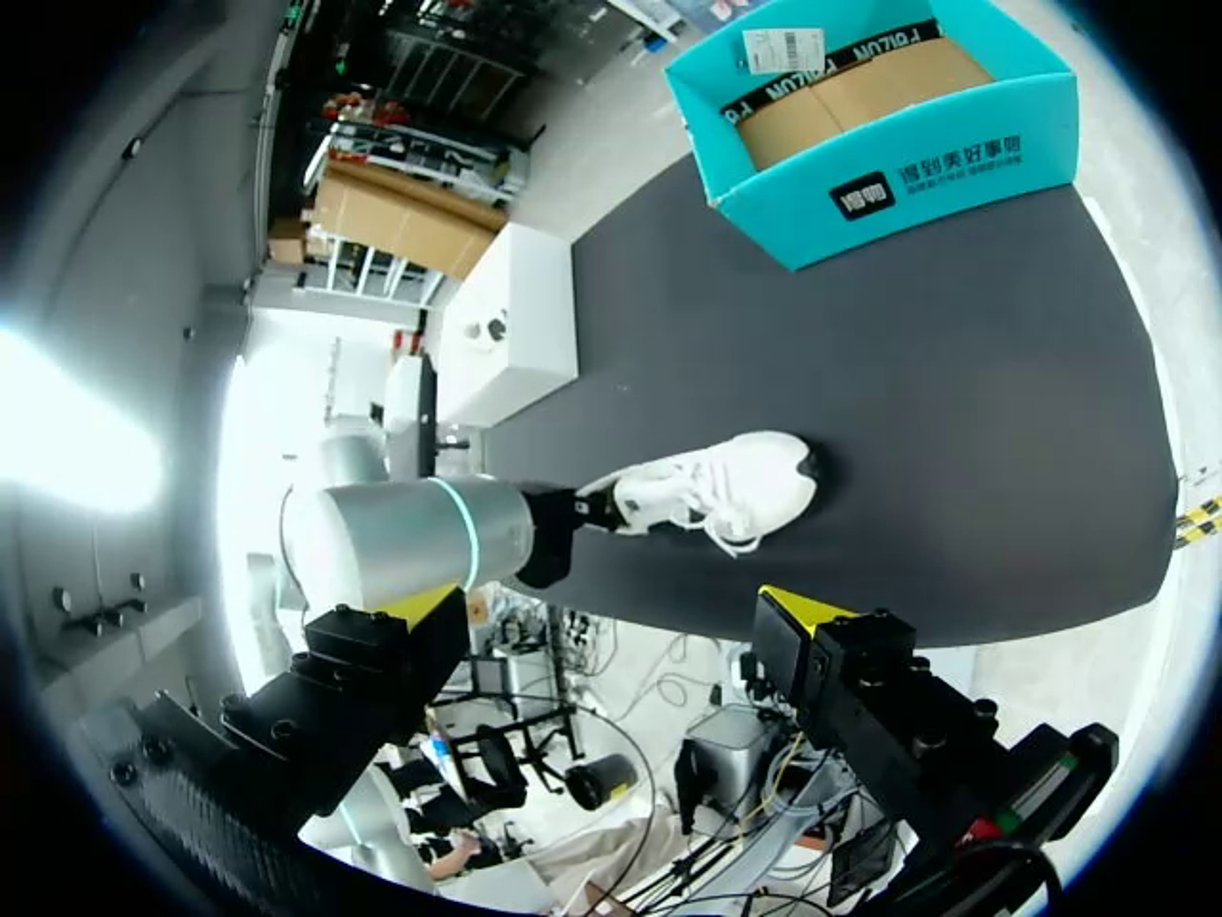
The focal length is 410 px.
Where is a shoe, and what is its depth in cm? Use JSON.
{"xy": [739, 488], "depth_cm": 37.4}
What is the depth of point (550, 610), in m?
1.993
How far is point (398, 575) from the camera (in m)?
0.222
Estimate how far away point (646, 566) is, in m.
0.551
